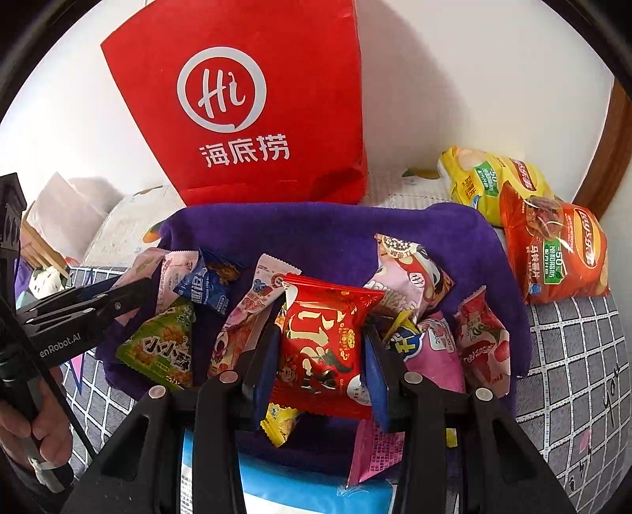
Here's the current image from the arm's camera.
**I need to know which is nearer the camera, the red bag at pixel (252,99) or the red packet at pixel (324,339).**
the red packet

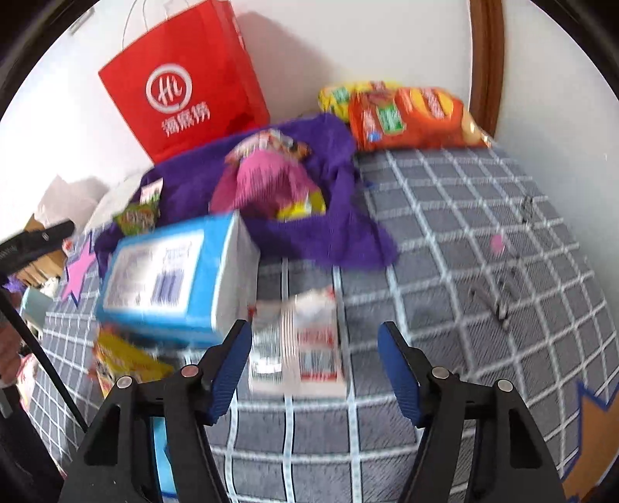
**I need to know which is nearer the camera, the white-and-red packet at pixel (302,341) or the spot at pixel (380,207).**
the white-and-red packet at pixel (302,341)

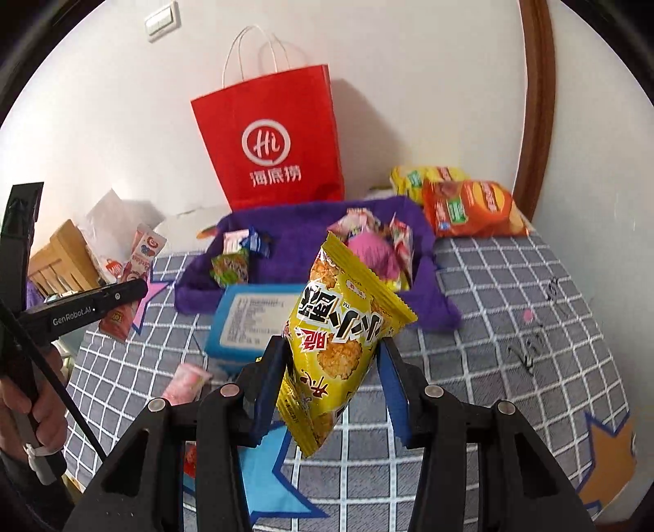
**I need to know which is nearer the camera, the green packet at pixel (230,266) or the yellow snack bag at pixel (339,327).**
the yellow snack bag

